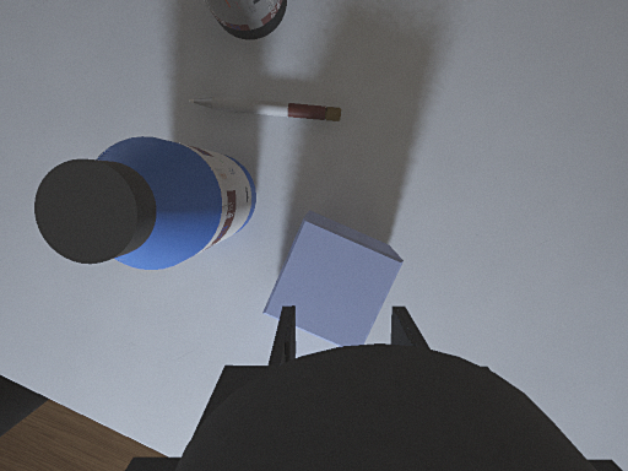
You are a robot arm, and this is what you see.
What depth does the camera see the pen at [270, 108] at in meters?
0.232
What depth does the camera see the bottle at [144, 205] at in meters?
0.122
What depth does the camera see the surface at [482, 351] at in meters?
0.252
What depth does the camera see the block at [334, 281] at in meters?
0.198
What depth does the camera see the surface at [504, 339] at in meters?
0.251
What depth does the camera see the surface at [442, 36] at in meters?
0.230
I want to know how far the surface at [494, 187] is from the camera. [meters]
0.239
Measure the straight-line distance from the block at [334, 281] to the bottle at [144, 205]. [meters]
0.101
